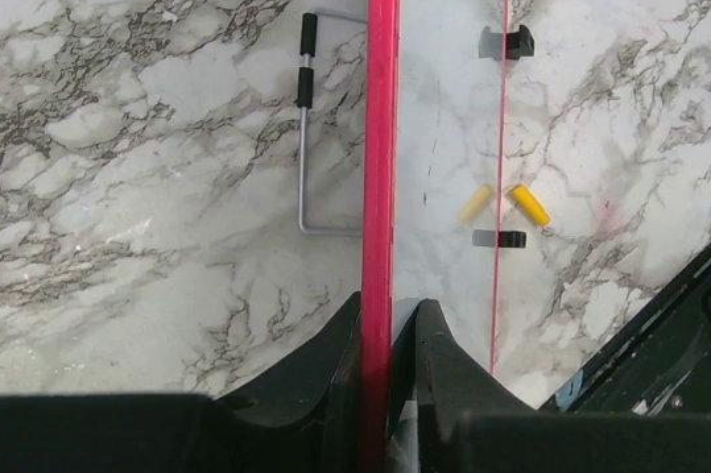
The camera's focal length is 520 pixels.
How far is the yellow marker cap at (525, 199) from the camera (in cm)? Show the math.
Physical span ≈ 4.1 cm
Opposite edges: (514, 187), (546, 223)
Span in the image = √((546 − 514)² + (223 − 187)²) = 48 px
Depth = focal length × physical span ÷ span in the image = 520 × 4.1 ÷ 48 = 44.4 cm
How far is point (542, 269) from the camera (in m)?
0.44
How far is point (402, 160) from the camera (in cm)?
12.1
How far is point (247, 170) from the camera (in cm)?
34.0
